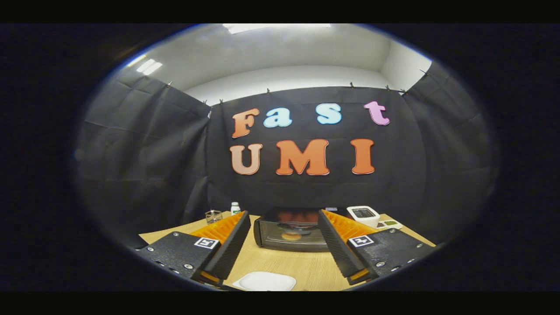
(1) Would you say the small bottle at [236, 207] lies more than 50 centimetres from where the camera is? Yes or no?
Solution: Yes.
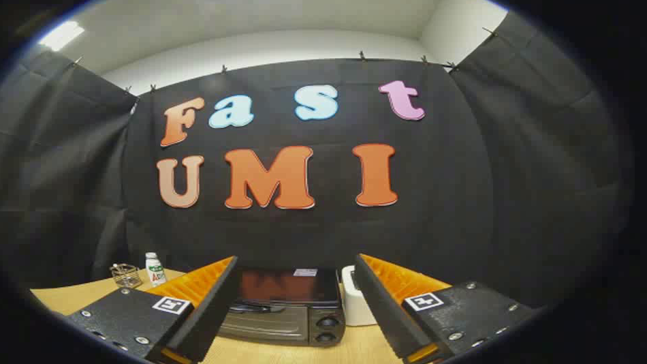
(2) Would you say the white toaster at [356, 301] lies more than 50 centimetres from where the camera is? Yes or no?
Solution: No.
